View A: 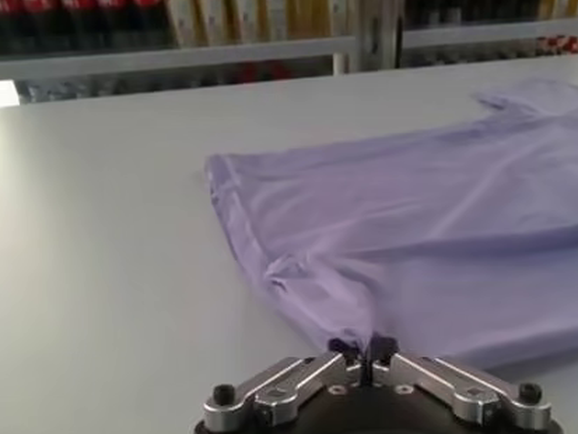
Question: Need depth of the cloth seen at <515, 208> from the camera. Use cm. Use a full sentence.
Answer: The depth at the cloth seen at <515, 208> is 34.8 centimetres.

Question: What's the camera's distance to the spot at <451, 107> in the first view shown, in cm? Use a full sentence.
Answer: From the lens, the spot at <451, 107> in the first view shown is about 55.9 centimetres away.

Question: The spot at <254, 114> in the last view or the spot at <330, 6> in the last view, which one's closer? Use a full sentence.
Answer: Between the spot at <330, 6> in the last view and the spot at <254, 114> in the last view, the one that comes first in depth is the spot at <254, 114> in the last view.

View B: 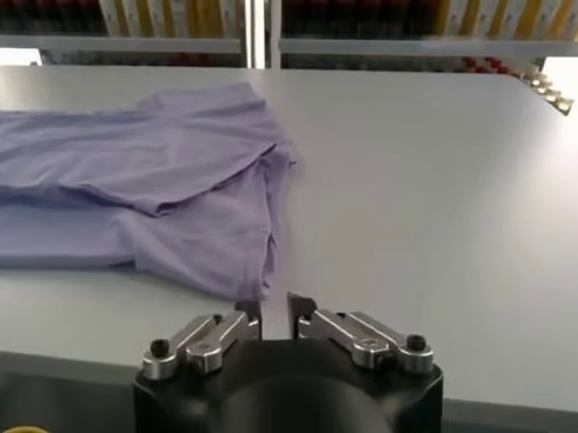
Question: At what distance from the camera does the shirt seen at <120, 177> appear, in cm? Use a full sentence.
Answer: The distance between the camera and the shirt seen at <120, 177> comes out to 37.0 centimetres.

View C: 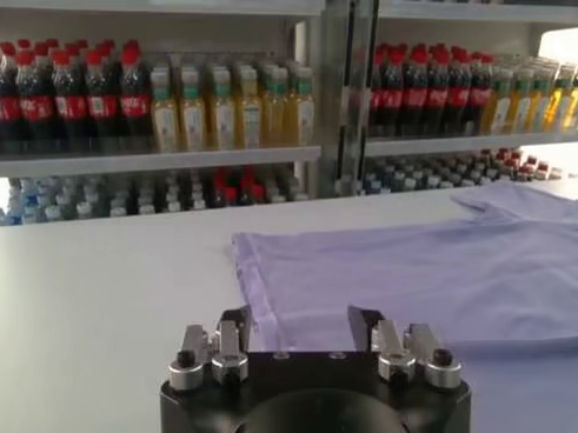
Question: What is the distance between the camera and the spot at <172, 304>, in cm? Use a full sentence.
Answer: The camera sees the spot at <172, 304> at a depth of 34.0 centimetres.

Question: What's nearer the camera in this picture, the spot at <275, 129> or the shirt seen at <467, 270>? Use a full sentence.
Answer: Looking at the spot at <275, 129> and the shirt seen at <467, 270>, the camera sits closer to the shirt seen at <467, 270>.

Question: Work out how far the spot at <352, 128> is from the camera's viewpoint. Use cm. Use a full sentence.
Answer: Along the camera's viewing axis, the spot at <352, 128> is 95.5 centimetres out.

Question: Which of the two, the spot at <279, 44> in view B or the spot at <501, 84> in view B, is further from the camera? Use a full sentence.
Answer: Of the spot at <279, 44> in view B and the spot at <501, 84> in view B, the more distant from the viewpoint is the spot at <279, 44> in view B.

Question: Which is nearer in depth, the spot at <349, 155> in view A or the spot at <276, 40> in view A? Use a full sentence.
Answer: Of the two, the spot at <349, 155> in view A and the spot at <276, 40> in view A, the one nearest the camera is the spot at <349, 155> in view A.

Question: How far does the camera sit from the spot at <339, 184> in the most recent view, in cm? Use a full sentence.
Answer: Measured from the camera, the spot at <339, 184> in the most recent view is 101.8 centimetres away.

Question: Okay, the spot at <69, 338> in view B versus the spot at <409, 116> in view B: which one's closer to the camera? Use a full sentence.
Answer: Checking the spot at <69, 338> in view B against the spot at <409, 116> in view B, the one with less depth is the spot at <69, 338> in view B.

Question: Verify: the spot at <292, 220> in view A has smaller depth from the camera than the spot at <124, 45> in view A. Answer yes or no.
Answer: yes

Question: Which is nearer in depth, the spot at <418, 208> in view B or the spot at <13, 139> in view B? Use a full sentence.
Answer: Of the two, the spot at <418, 208> in view B and the spot at <13, 139> in view B, the one nearest the camera is the spot at <418, 208> in view B.

